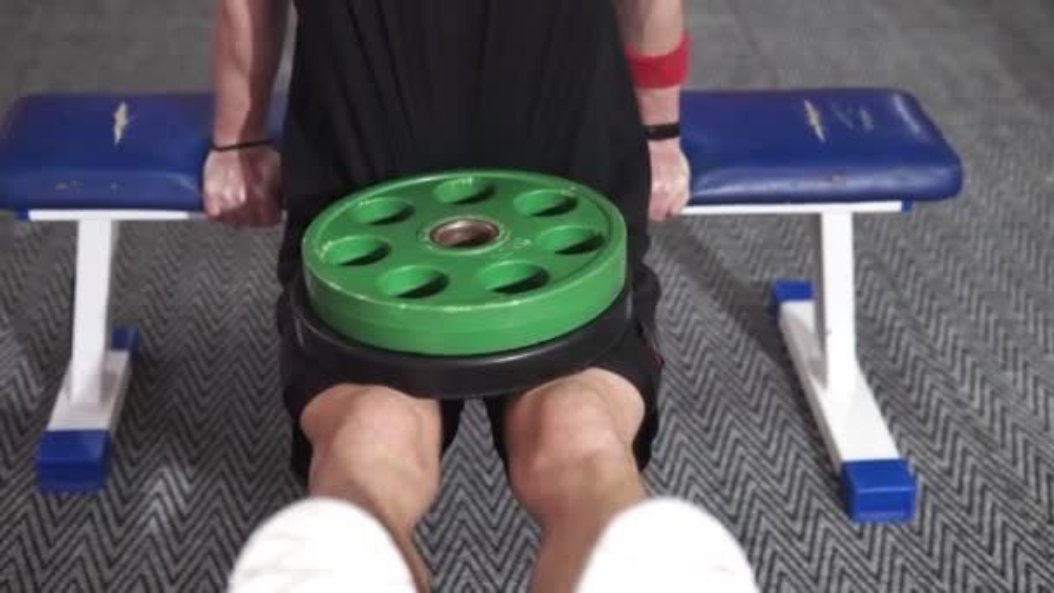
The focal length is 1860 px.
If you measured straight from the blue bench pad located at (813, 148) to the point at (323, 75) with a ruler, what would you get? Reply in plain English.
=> A straight line from the blue bench pad located at (813, 148) to the point at (323, 75) would be 0.60 meters long.
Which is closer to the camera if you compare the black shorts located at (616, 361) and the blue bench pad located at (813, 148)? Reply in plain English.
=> For the black shorts located at (616, 361) versus the blue bench pad located at (813, 148), closer to the camera is the black shorts.
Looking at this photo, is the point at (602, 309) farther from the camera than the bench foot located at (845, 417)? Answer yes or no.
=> No
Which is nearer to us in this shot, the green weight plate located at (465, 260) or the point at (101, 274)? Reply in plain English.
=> Between the green weight plate located at (465, 260) and the point at (101, 274), the lens is nearest to the green weight plate located at (465, 260).
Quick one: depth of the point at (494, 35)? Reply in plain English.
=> The camera is separated from the point at (494, 35) by 1.72 meters.
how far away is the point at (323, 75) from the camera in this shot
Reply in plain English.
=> The point at (323, 75) sits 1.73 meters from the camera.
